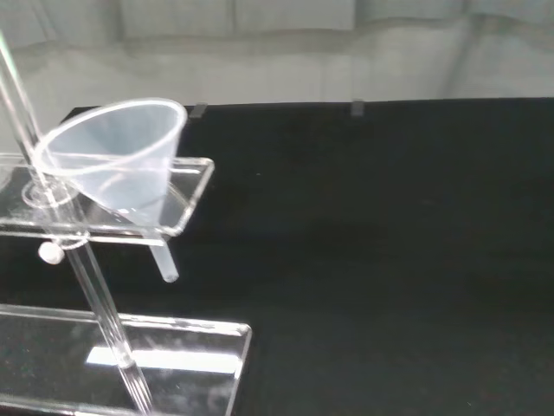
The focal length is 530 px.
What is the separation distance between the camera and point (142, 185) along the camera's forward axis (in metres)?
0.31

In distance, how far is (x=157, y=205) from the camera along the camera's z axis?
32.2 cm

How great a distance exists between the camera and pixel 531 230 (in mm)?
546

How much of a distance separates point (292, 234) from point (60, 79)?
2.843ft

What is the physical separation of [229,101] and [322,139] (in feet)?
1.77

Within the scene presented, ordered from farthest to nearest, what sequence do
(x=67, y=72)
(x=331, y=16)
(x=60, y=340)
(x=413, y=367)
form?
(x=67, y=72)
(x=331, y=16)
(x=60, y=340)
(x=413, y=367)

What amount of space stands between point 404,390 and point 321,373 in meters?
0.07

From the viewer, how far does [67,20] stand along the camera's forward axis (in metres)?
1.10

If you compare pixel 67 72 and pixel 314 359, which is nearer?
pixel 314 359

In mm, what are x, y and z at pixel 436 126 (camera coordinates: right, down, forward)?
(215, -112, 726)

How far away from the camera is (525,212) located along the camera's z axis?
1.868ft

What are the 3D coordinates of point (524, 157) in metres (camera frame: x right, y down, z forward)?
(0.298, -0.063, 0.651)

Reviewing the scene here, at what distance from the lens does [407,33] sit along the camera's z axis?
3.598ft

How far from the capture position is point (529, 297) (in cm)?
47.6

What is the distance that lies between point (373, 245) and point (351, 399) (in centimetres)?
18.0

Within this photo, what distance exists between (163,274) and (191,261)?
0.19 meters

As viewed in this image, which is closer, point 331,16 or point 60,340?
point 60,340

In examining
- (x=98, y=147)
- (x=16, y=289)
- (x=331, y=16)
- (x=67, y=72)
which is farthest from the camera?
(x=67, y=72)

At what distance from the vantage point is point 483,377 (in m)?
0.42

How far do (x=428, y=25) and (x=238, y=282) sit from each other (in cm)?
79.7

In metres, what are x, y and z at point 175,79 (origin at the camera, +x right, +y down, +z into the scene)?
(-0.232, -0.290, 1.187)

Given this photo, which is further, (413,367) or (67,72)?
(67,72)

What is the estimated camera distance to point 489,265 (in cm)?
51.1
